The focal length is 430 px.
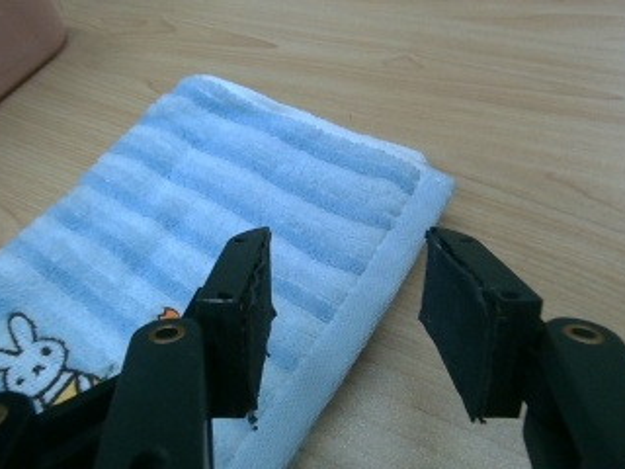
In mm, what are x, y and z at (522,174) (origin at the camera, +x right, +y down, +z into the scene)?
(85, -24, 171)

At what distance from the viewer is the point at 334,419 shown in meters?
0.127

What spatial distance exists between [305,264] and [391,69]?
132 millimetres

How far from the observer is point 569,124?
0.604 ft

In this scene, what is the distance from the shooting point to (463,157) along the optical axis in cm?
18.0

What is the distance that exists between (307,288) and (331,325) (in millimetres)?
15

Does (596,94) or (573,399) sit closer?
(573,399)

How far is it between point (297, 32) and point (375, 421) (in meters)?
0.214

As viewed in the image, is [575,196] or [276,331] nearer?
[276,331]

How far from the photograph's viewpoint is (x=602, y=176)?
166mm

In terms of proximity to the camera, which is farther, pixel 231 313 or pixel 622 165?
pixel 622 165

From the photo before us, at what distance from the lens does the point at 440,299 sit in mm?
91

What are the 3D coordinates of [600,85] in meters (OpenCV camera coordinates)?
(0.134, -0.070, 0.196)

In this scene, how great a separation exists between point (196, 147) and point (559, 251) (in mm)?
143

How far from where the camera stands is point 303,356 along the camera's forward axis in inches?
4.72

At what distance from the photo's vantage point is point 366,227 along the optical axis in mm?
141

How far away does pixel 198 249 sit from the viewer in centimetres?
14.6

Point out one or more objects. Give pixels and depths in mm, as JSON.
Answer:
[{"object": "towel", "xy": [243, 186], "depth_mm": 159}]
